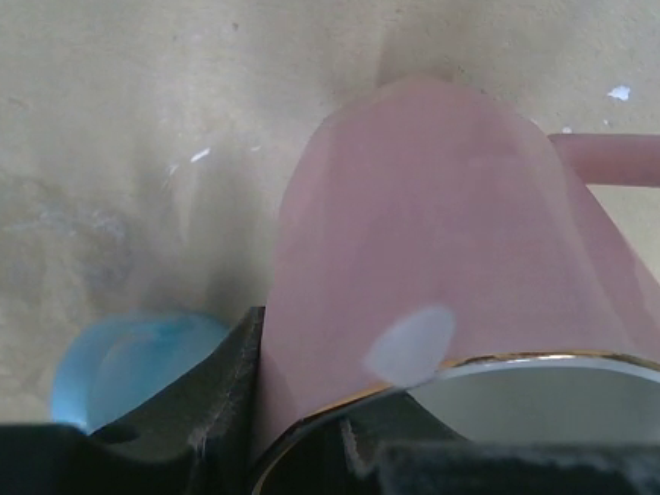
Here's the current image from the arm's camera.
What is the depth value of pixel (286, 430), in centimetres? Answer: 9.0 cm
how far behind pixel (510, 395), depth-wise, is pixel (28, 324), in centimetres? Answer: 15.0 cm
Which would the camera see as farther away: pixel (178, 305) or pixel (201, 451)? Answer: pixel (178, 305)
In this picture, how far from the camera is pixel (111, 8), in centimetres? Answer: 20.5 cm
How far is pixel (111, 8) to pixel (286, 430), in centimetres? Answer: 17.6 cm
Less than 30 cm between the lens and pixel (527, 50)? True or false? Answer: true
